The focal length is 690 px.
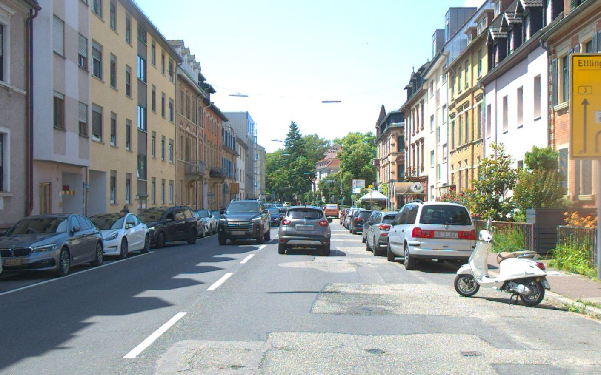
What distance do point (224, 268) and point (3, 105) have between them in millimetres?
9743

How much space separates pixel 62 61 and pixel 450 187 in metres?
28.8

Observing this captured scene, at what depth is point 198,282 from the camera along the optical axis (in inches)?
578

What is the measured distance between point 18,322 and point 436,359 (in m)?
6.20

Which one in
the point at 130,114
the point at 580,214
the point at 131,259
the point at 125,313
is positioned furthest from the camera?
the point at 130,114

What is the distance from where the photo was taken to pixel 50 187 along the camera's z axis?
26281 millimetres

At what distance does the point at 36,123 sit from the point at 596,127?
18678 mm

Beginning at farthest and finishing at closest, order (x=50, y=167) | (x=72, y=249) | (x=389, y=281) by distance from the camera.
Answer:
(x=50, y=167), (x=72, y=249), (x=389, y=281)

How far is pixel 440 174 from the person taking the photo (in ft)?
169

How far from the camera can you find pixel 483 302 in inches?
452

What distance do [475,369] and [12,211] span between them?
1962 cm

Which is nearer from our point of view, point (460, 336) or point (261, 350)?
point (261, 350)

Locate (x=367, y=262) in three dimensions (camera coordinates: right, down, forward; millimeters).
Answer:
(1957, 2093, 20005)

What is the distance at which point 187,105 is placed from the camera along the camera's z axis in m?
56.0

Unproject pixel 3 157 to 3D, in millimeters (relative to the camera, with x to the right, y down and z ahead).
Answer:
(-9629, -930, 22503)

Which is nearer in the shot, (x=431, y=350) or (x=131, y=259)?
(x=431, y=350)

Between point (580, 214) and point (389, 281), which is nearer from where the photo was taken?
point (389, 281)

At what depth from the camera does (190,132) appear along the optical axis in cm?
5668

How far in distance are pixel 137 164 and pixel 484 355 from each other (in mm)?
34062

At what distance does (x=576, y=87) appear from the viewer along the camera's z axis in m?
13.8

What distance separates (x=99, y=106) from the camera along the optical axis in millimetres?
32217

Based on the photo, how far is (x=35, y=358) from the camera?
728cm

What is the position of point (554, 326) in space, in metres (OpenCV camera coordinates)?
(3.46, 1.81, 9.26)
